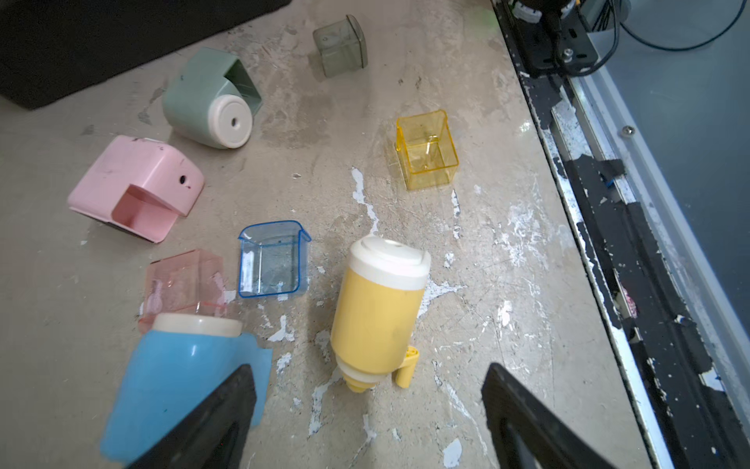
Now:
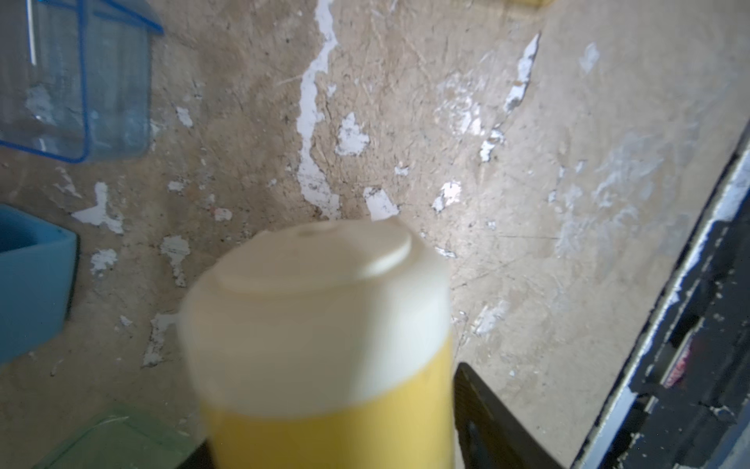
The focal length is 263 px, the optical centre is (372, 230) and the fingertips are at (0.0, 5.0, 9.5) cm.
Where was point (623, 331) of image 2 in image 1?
[582, 293]
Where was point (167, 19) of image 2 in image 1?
[311, 235]
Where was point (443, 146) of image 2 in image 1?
[436, 239]
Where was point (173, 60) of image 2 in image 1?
[314, 249]
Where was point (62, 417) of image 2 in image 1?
out of view
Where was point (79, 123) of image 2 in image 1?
[273, 289]
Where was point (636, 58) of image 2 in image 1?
[495, 183]
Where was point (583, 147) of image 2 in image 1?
[496, 218]
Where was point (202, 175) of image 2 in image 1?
[332, 293]
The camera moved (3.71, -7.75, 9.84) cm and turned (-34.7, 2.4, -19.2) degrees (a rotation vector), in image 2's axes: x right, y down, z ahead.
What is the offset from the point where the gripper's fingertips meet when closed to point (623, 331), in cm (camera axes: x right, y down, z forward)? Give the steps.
Match in image 1: (582, 293)
Lens distortion: small
Without the rotation = (582, 293) rotated by (34.7, -2.4, 19.2) degrees = (554, 194)
Shift in y = 194 − 331 = -137 px
Pixels from centre = 194 − 230 = -36 px
Depth = (focal length × move down − pixels from centre × move ahead) / shift = (263 × (-7.75) − (-36) × 9.84) / (-137) = (-2038.25 − (-354.24)) / (-137) = -1684.01 / (-137) = 12.3 cm
Right of the camera ≈ 11.8 cm
Down from the camera ≈ 4.4 cm
Offset = (right, down, depth) − fingertips = (11.8, 4.4, 12.3) − (0.0, 5.0, 9.5) = (11.8, -0.6, 2.8) cm
If I closed now, would that point be between the fingertips? no
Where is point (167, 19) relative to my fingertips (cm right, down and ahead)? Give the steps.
Match in image 1: (311, 235)
Lens distortion: small
Without the rotation = (311, 235) rotated by (34.7, -2.4, 19.2) degrees = (317, 27)
Shift in x = 317 − 167 = 150 px
Pixels from centre = 317 − 372 = -55 px
Depth = (focal length × move right − pixels from centre × move ahead) / shift = (263 × 3.71 − (-55) × 9.84) / 150 = (975.73 − (-541.2)) / 150 = 1516.93 / 150 = 10.1 cm
Right of the camera ≈ -7.9 cm
Down from the camera ≈ -7.6 cm
Offset = (right, down, depth) − fingertips = (-7.9, -7.6, 10.1) − (0.0, 5.0, 9.5) = (-7.9, -12.6, 0.6) cm
If I closed now, would that point be between the fingertips? no
